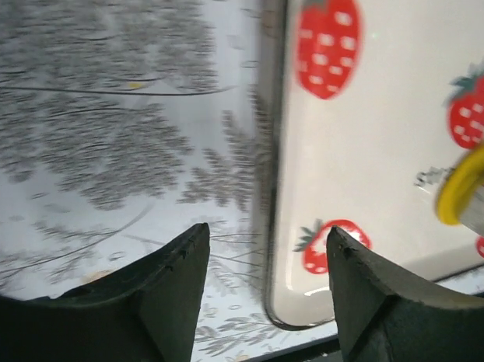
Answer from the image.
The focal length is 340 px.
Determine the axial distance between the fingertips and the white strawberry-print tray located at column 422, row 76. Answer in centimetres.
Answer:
10.0 cm along the approach axis.
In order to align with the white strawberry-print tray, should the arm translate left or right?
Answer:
Right, judging by the image.
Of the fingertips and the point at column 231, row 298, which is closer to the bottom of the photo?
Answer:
The point at column 231, row 298 is nearer the bottom of the photo than the fingertips.
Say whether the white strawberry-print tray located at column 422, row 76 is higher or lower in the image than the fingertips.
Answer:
The white strawberry-print tray located at column 422, row 76 is higher in the image.
